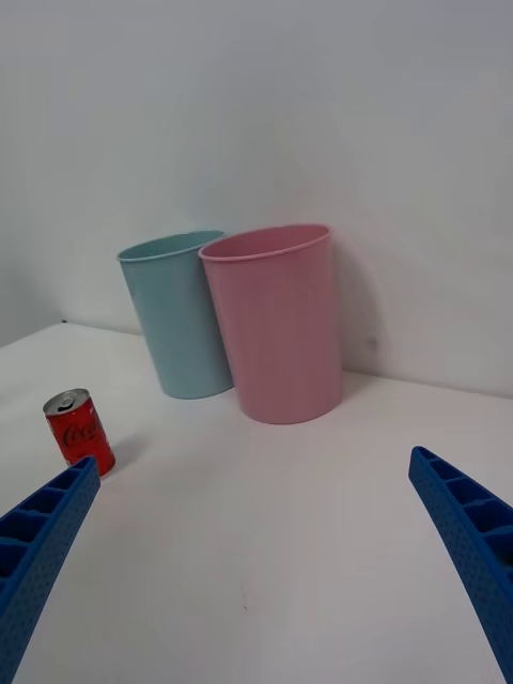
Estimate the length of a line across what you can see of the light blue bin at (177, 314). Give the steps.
Physical size: about 26.3 cm
Edge pixels: (170, 237), (179, 399)
Size in pixels = sqrt((179 - 170)^2 + (399 - 237)^2) = 162 px
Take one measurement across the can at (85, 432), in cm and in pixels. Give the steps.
Physical size: about 5.0 cm
Edge pixels: (58, 444), (101, 426)
Size in pixels = sqrt((101 - 58)^2 + (444 - 426)^2) = 47 px
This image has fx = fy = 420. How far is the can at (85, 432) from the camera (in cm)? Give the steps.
Depth = focal length * physical size / size in pixels = 420 * 5.0 / 47 = 44.7 cm
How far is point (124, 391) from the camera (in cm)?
70.0
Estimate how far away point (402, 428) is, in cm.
49.2
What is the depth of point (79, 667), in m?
0.308
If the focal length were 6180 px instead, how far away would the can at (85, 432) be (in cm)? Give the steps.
Depth = focal length * physical size / size in pixels = 6180 * 5.0 / 47 = 657.4 cm
